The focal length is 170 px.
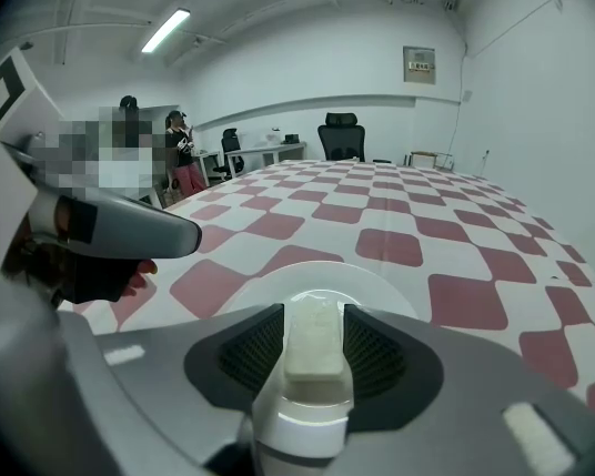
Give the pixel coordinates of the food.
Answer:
(314,350)

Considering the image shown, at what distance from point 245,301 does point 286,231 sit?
0.130 metres

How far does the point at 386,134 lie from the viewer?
204.2 cm

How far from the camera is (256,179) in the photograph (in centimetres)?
54.9

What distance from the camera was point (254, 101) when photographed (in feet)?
8.149

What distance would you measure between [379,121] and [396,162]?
699mm

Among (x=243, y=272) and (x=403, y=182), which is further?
(x=403, y=182)

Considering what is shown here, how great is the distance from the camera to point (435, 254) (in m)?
0.168

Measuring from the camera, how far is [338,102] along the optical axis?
6.792 ft

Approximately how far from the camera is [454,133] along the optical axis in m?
1.516

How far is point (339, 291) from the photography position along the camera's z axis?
14.8 centimetres

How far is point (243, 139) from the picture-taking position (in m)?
2.645

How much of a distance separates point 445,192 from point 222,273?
0.514 m

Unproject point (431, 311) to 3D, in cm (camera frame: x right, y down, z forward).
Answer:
(11.5, 6.7, 11.5)

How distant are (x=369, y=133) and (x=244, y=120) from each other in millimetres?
2412

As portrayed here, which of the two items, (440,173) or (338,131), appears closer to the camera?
(440,173)

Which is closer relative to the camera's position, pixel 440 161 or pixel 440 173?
pixel 440 173

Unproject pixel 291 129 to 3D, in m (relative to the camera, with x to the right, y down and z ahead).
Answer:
(-0.141, -1.916, 2.623)
